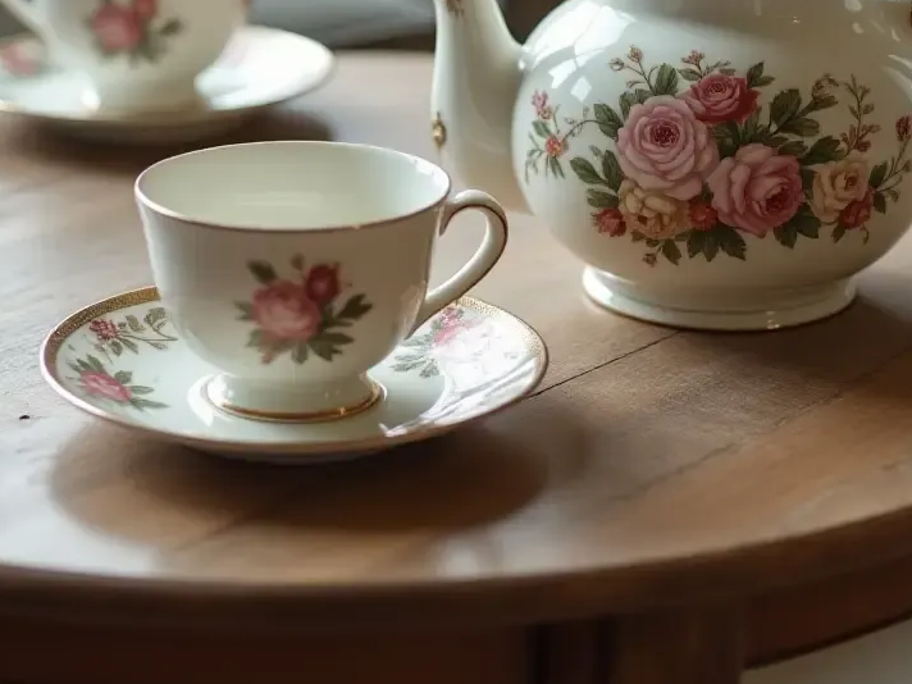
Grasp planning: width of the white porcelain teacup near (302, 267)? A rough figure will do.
11 cm.
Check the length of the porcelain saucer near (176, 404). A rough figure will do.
15 cm.
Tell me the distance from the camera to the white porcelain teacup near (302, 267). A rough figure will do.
93 cm.
